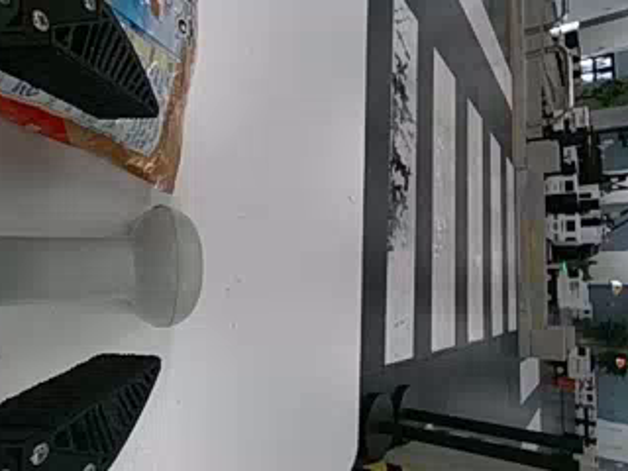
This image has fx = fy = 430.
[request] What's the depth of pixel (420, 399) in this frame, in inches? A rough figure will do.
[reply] about 107 in
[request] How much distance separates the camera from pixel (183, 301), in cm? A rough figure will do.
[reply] about 22 cm
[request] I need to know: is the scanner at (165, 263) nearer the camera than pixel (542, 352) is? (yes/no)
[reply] yes
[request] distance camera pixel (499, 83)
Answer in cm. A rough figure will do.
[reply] about 526 cm
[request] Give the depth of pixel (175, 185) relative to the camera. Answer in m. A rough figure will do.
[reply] about 0.30 m
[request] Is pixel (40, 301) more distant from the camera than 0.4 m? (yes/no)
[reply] no
